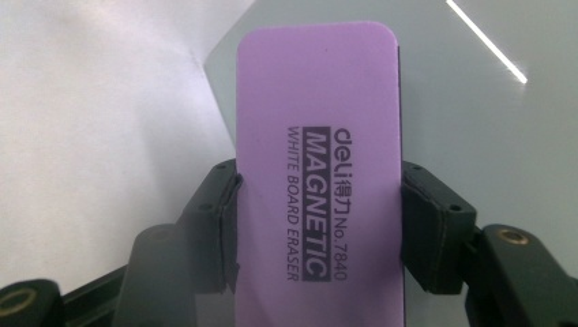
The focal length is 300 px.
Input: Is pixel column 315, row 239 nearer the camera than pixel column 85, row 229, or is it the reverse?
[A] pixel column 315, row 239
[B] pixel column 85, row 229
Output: A
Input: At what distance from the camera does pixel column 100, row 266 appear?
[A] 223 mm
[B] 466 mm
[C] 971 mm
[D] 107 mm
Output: D
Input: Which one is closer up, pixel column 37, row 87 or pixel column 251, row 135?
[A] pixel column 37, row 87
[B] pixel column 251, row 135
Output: B
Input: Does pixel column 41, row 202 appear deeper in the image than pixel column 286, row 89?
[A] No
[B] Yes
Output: B
